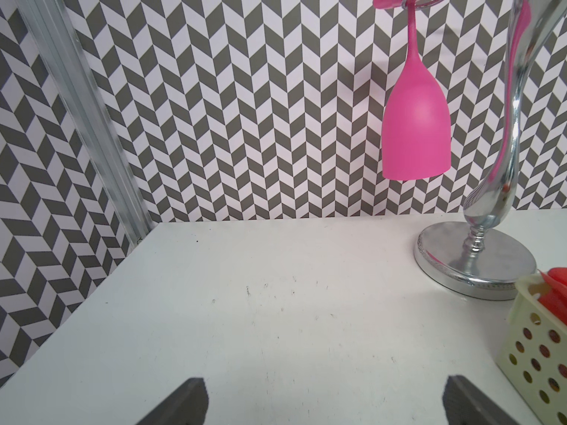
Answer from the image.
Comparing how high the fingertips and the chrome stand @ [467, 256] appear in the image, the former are lower.
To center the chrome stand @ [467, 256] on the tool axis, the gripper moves 0.201 m to the right and 0.078 m down.
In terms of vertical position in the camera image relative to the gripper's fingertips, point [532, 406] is further down.
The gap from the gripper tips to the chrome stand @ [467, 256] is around 0.311 m.
